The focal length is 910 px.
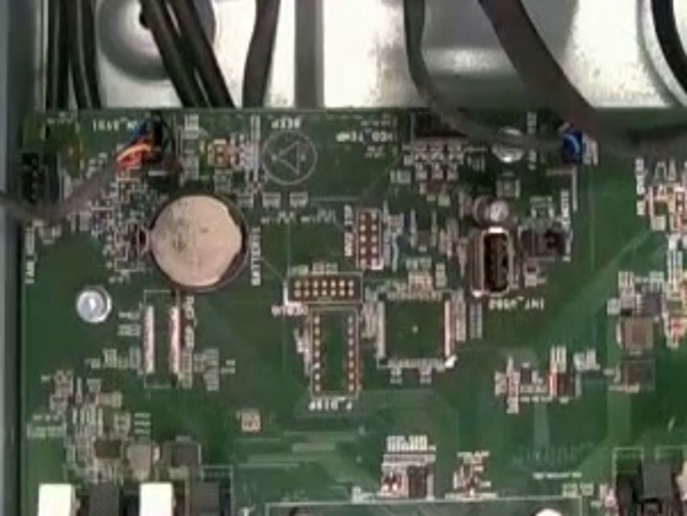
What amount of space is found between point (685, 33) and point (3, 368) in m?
0.181

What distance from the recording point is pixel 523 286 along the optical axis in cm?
20.8

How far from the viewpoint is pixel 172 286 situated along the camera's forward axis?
0.679 ft

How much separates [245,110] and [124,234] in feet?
0.129

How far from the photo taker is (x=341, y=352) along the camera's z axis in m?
0.207

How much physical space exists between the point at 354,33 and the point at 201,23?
0.037m

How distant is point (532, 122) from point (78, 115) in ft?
0.343

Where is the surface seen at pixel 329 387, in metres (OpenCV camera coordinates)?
(-0.003, 0.029, 0.207)

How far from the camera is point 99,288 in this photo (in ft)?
0.674

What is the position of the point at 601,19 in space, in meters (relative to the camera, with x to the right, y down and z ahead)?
(0.065, -0.060, 0.222)

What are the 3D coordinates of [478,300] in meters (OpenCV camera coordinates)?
(0.031, 0.010, 0.208)

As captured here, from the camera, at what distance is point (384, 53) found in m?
0.222

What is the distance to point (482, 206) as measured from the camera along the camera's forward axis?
203 millimetres

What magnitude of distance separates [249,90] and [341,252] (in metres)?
0.047

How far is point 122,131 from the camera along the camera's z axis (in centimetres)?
20.8

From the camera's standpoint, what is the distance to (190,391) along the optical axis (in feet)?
0.679

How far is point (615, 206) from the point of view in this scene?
0.208 meters
